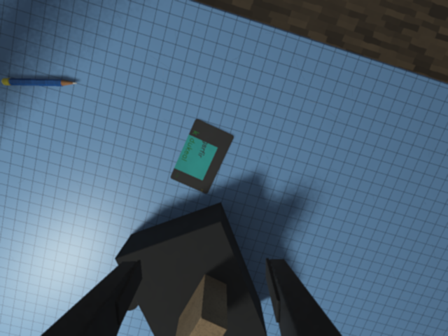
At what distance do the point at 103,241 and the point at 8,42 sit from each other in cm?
27.1

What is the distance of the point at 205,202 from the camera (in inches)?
15.40

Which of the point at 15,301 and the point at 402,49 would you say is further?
the point at 402,49

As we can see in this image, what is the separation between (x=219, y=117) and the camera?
0.37 metres

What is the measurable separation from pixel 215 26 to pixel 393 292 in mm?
440

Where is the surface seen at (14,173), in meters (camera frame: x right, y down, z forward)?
(-0.273, 0.007, 0.379)

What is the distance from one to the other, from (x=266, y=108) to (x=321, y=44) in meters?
0.10

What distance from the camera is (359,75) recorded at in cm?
35.6

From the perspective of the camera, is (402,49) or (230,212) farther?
(402,49)

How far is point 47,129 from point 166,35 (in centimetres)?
19.0

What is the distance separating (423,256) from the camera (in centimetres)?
41.3

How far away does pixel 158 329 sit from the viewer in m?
0.36

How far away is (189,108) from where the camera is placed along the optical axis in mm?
363

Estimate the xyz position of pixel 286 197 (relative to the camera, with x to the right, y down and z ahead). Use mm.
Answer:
(84, 39, 391)

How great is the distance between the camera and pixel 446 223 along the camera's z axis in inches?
15.81

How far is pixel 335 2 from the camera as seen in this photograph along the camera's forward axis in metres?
1.07

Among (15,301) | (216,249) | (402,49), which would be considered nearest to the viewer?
(216,249)
